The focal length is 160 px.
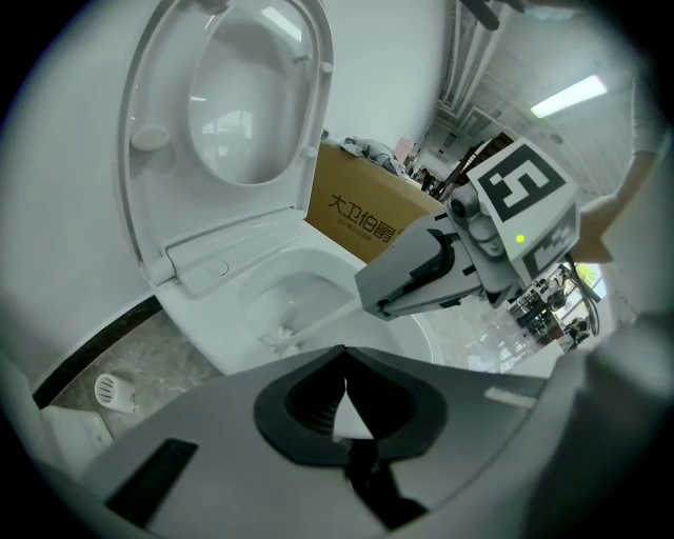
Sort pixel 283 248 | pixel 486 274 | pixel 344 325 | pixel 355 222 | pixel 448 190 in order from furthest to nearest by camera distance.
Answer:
pixel 448 190
pixel 355 222
pixel 344 325
pixel 283 248
pixel 486 274

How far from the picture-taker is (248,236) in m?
0.270

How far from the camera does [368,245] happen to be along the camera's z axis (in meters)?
0.765

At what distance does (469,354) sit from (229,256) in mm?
1784

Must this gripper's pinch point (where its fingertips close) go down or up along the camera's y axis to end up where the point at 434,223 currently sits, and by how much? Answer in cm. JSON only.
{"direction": "up", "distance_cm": 10.3}

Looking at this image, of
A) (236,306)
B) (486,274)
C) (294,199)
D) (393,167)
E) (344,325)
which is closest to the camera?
(486,274)

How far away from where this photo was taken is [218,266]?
212 mm

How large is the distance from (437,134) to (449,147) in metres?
0.493

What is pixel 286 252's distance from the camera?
1.105 feet

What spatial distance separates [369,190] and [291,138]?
440 mm

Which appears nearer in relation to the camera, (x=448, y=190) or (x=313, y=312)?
(x=313, y=312)

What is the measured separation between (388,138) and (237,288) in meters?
1.881

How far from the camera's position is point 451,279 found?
0.124 meters

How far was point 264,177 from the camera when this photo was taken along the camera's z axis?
0.980 feet

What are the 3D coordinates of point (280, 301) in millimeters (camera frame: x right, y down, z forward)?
(-161, 93, 421)

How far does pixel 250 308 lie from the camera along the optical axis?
12.57 inches

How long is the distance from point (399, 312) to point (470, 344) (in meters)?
1.697

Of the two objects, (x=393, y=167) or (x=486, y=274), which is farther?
(x=393, y=167)

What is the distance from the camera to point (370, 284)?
0.169m

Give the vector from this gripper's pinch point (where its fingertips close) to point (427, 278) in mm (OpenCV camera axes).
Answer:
(77, -43, 31)

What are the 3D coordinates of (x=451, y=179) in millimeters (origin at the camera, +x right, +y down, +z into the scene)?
(2978, -2351, 3372)

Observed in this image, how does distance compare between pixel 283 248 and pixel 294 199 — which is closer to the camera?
pixel 283 248

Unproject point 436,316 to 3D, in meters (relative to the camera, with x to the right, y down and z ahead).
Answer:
(0.842, 0.417, 1.214)

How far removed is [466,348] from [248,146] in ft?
6.035

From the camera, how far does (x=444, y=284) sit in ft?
0.417

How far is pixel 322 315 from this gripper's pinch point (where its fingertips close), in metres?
0.376

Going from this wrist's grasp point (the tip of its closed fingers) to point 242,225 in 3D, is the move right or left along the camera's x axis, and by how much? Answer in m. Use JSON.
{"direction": "left", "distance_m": 0.191}
